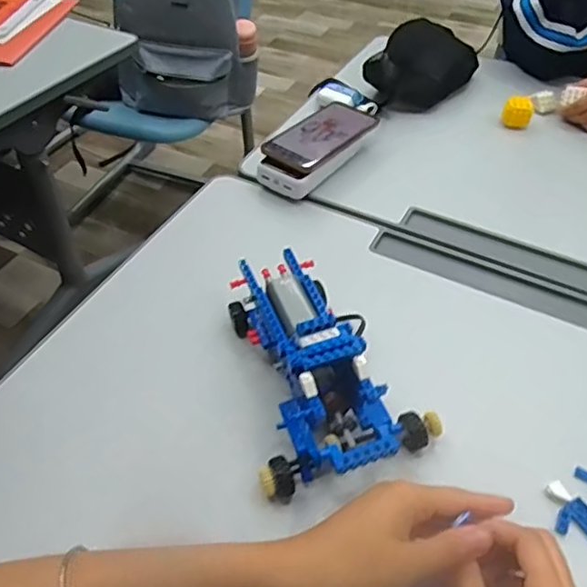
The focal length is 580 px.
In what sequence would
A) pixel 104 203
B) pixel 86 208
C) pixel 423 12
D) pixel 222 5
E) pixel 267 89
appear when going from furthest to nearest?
pixel 423 12
pixel 267 89
pixel 104 203
pixel 86 208
pixel 222 5

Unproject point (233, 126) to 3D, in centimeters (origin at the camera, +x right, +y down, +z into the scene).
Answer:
(-20.3, -56.0, 190.8)

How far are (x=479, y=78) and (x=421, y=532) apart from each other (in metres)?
0.719

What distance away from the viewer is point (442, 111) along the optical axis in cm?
82.8

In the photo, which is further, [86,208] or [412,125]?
[86,208]

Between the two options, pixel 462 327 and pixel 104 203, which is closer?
pixel 462 327

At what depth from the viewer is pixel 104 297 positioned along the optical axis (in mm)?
598

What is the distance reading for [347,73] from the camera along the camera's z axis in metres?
0.888

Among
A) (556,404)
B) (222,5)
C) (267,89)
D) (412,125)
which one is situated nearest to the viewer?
(556,404)

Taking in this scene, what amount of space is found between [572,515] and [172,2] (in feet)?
3.637

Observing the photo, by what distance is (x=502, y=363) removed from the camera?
0.573m

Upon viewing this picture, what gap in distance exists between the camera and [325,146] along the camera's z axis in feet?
2.247

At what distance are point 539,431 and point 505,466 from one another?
0.046m

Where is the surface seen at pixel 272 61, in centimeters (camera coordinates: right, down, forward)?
(-8.7, -94.5, 230.6)

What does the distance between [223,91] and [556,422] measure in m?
0.993

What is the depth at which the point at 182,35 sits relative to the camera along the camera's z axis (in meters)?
1.226

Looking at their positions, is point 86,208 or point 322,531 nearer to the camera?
point 322,531

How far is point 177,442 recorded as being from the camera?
0.645 metres

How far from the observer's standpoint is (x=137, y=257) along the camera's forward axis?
2.041 feet

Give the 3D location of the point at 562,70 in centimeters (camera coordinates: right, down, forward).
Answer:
(42.1, -35.2, 91.6)

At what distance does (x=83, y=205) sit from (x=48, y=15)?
59.6 cm

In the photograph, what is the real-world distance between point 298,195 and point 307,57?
6.009 feet

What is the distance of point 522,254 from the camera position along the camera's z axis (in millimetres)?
653
